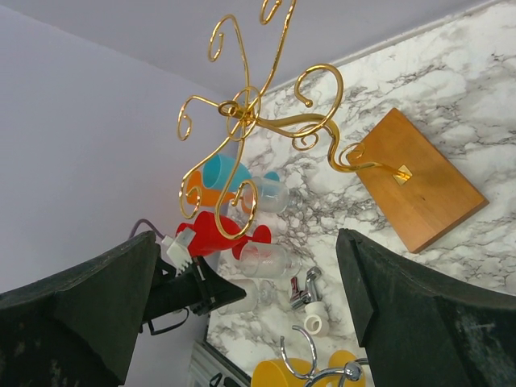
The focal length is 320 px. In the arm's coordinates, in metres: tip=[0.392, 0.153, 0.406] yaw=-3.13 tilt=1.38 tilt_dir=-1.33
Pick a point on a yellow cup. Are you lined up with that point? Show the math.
Yellow cup: at (271, 372)
Going straight down, the gripper lands at: (513, 288)
Offset right in the image ≈ -0.271 m
Offset up in the image ≈ -0.097 m
Image right, in the arm's axes = (cos(yaw), sin(yaw)) = (cos(-3.13), sin(-3.13)) = (-1.000, -0.012)
Image up, in the arm's axes = (-sin(yaw), cos(yaw)) = (0.012, -1.000)
Move = offset right × image right + offset up × image up = -0.271 × (-1.000, -0.012) + (-0.097) × (0.012, -1.000) = (0.270, 0.100) m
Goal = tip + move = (0.392, 0.153) + (0.270, 0.100) = (0.662, 0.253) m
Distance to move = √(0.270² + 0.100²) = 0.288 m
Lined up (within 0.02 m)? 0.288 ≥ 0.02, so no
